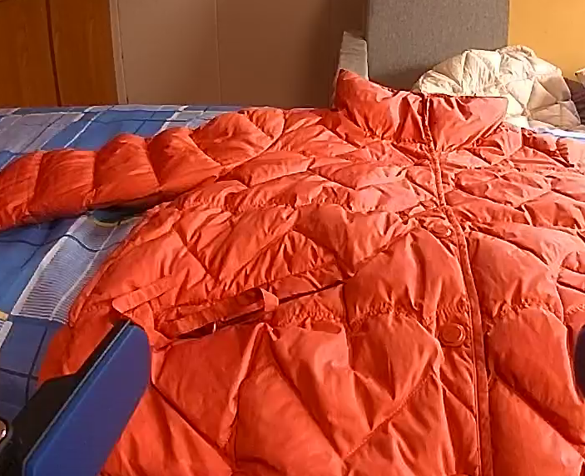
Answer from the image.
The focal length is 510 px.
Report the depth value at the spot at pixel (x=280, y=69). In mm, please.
1668 millimetres
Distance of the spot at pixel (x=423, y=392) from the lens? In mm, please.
278 millimetres
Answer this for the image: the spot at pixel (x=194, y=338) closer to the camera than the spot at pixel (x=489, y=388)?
no
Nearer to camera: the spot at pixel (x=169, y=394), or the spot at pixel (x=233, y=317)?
the spot at pixel (x=169, y=394)
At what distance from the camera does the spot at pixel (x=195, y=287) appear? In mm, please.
363 millimetres
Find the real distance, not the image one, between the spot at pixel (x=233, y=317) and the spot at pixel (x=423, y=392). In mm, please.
129 millimetres
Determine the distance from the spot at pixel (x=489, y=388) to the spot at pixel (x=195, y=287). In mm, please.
209 millimetres
